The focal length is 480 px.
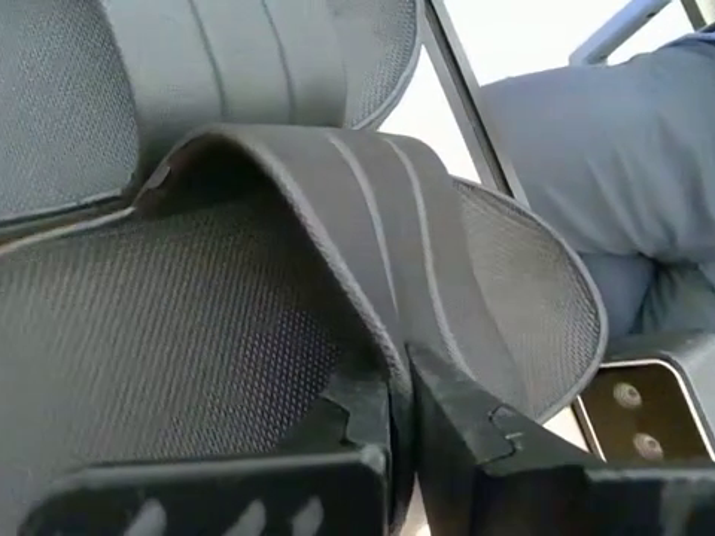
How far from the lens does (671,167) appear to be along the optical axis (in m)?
0.387

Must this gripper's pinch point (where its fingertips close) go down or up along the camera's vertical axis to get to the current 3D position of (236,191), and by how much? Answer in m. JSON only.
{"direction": "up", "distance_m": 0.040}

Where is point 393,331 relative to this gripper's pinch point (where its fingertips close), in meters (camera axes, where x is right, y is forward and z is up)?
(-0.002, -0.011, 0.007)

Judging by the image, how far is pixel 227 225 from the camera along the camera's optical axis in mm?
123

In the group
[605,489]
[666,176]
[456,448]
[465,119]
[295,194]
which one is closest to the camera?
[605,489]

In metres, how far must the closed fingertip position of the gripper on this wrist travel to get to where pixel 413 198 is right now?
0.041

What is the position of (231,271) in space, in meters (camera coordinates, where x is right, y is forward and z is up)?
(-0.032, 0.120, -0.001)

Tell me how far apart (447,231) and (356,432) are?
0.079 meters

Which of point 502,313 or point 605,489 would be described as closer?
point 605,489

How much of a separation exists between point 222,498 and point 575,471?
0.089ft

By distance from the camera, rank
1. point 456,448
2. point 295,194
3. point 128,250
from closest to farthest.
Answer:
point 456,448, point 295,194, point 128,250

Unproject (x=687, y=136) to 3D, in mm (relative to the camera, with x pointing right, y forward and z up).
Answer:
(262, 382, 105)

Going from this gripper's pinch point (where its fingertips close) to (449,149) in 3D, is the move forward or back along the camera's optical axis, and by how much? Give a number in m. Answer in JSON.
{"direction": "forward", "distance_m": 0.079}

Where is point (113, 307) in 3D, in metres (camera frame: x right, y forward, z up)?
(-0.058, 0.114, -0.009)

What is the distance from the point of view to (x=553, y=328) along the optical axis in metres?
0.140

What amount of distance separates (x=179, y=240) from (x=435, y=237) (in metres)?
0.066

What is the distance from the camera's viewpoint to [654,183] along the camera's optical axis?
0.391 m

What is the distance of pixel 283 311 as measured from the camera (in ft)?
0.390

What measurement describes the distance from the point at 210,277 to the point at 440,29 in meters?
0.144

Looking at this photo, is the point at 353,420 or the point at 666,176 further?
the point at 666,176

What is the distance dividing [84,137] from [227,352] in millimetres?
68

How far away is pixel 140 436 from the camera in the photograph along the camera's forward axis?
112 millimetres

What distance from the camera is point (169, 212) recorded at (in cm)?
12.3

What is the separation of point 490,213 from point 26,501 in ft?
0.456

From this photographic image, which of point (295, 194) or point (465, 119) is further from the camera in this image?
point (465, 119)

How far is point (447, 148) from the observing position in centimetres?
18.9

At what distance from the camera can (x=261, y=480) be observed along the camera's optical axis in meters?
0.035
